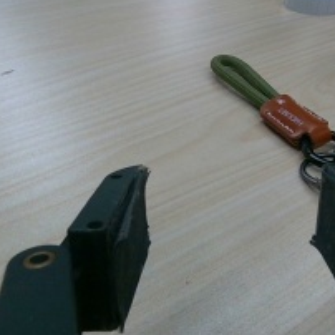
the surface at (234, 150) → the surface at (153, 266) length: 79 mm
the surface at (285, 63) distance from lens: 257 mm
measured depth of the keychain seen at (291, 120): 187 mm
